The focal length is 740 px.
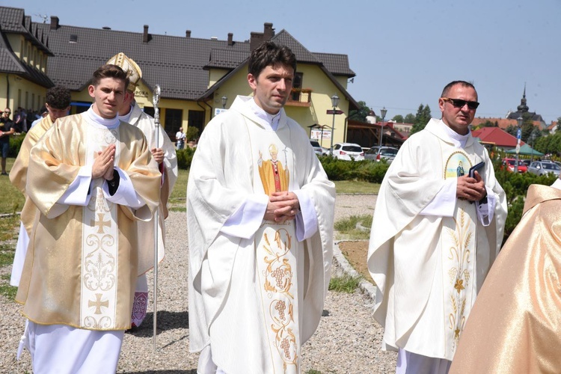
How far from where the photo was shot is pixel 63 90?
6059 mm

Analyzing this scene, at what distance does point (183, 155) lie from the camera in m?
28.1

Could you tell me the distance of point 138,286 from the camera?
21.3 feet

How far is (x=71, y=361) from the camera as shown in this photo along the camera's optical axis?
4668 millimetres

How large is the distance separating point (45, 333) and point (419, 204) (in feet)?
8.62

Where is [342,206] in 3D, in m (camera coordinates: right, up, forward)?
(1.51, -0.48, 18.03)

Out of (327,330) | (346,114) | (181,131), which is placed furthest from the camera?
(346,114)

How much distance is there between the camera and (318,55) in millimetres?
50750

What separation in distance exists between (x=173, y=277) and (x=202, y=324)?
473 centimetres

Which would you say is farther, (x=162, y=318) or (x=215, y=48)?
(x=215, y=48)

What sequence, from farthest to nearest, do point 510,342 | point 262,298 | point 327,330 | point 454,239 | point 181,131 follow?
1. point 181,131
2. point 327,330
3. point 454,239
4. point 262,298
5. point 510,342

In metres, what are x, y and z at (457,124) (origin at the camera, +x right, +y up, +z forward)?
(1.26, 0.44, 5.29)

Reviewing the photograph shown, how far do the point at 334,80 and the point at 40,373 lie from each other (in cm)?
4321

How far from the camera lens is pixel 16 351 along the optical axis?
19.7ft

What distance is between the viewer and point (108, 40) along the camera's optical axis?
54500 mm

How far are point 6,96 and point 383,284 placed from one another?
37.4 metres

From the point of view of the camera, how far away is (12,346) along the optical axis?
20.1ft

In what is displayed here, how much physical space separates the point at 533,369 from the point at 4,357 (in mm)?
4535

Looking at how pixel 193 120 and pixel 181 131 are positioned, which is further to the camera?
pixel 193 120

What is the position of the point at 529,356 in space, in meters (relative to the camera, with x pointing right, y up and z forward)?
(0.84, -0.57, 2.51)

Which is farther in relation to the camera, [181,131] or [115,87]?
[181,131]

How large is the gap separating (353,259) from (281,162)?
5681 mm

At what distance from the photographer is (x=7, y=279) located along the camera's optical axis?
330 inches
